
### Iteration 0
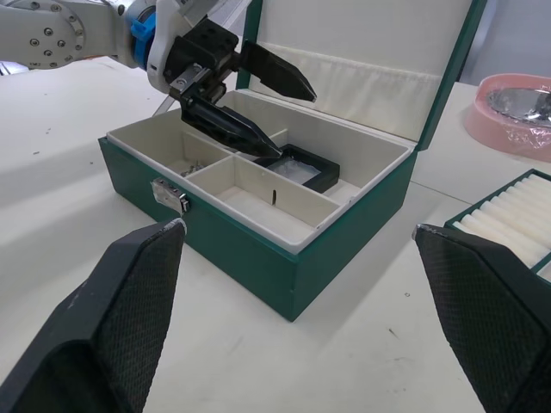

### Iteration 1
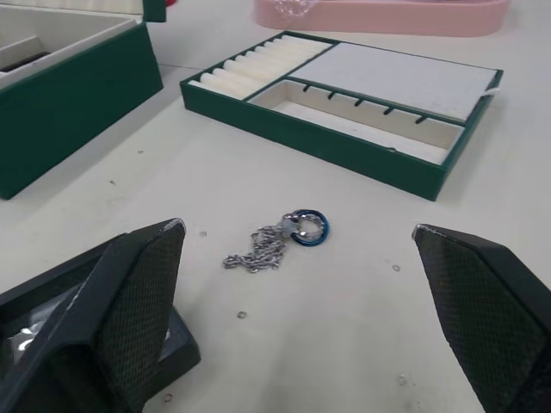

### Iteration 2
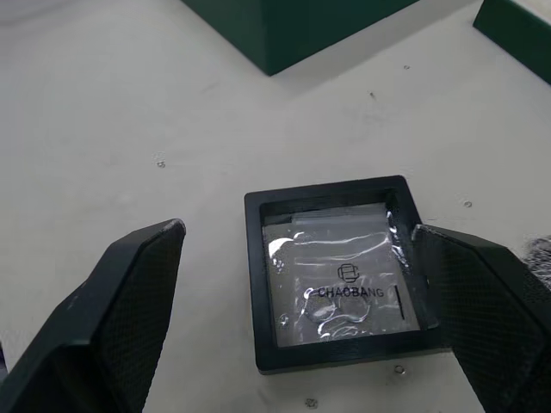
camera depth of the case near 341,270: 137 millimetres.
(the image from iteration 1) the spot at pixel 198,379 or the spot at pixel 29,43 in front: The spot at pixel 198,379.
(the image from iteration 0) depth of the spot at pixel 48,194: 326 millimetres.
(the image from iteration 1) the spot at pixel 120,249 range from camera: 73 millimetres.
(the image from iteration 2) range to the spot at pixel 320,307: 130 millimetres.
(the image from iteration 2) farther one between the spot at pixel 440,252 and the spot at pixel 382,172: The spot at pixel 382,172.
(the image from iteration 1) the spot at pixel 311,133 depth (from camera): 223 millimetres.
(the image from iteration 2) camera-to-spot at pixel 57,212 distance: 161 millimetres.
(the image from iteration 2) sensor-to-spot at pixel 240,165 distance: 171 millimetres.
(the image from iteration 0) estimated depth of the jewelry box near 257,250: 208 millimetres.
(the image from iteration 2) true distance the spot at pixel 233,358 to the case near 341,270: 53 millimetres.
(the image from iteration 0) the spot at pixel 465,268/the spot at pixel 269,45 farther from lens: The spot at pixel 269,45.
